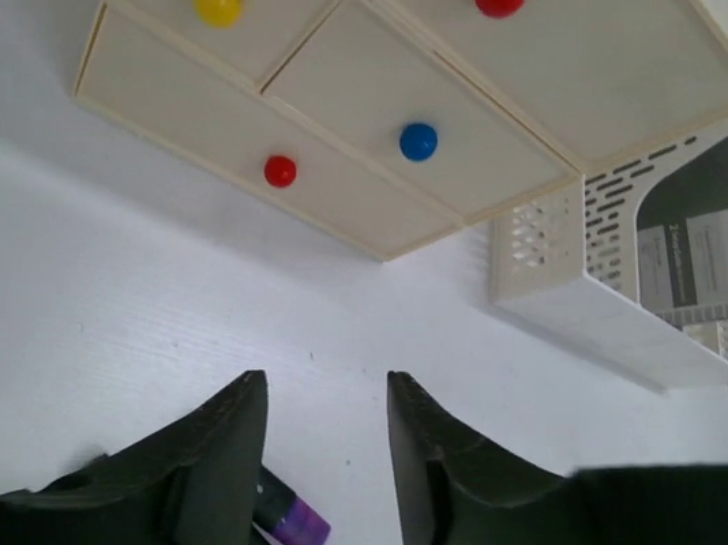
1. Which half of the frame is the worse place to drop a tool that must not touch the yellow cap at x=213, y=10, right or left?
left
2. Which one, the blue knob at x=419, y=142 or the red knob at x=280, y=169, is not the rightmost of the two?
the red knob
3. If y counts upward from the bottom of the image, does min(y of the yellow cap at x=213, y=10, y of the red knob at x=280, y=169) equal the y of the yellow cap at x=213, y=10?
no
4. After setting the jaws for the drawer at x=359, y=83 and then reaching for the blue knob at x=419, y=142, is the jaw gap too narrow or too wide?
too wide
5. A point further along the ray from the blue knob at x=419, y=142 past the red knob at x=280, y=169 lies on which side of the red knob at x=280, y=169, left or right?
left
